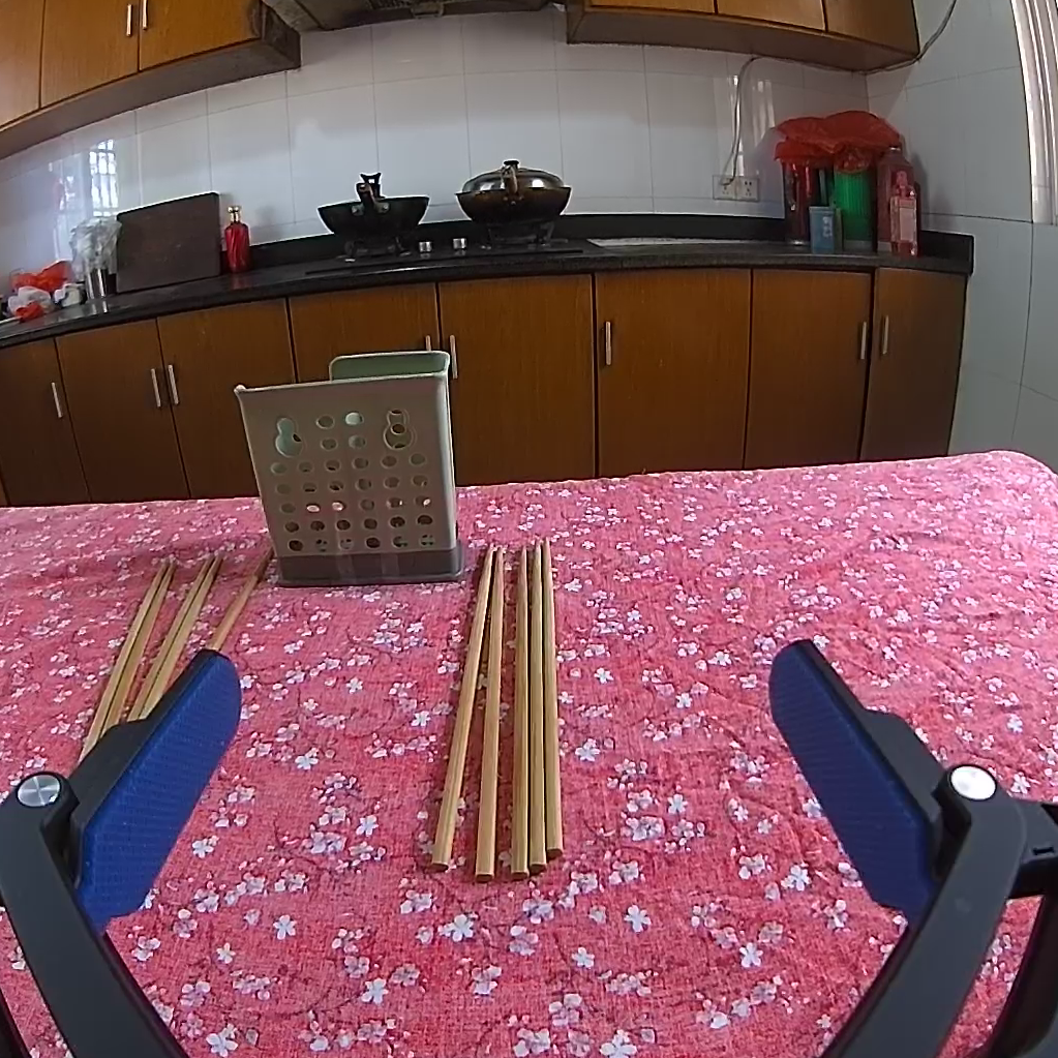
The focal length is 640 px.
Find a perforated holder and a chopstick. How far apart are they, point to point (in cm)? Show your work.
Perforated holder: pixel (355, 475), depth ≈ 38.8 cm
Chopstick: pixel (487, 569), depth ≈ 41.9 cm
Offset across the image ≈ 10.2 cm
Depth offset = 41.9 - 38.8 = 3.1 cm
Total distance = sqrt(offset across the image^2 + depth offset^2) = sqrt(10.2^2 + 3.1^2) = 10.7 cm
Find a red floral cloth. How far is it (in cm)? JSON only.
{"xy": [660, 984], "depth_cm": 15.9}
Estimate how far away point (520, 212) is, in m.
1.61
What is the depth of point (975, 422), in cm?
152.2
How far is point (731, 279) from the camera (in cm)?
148.2
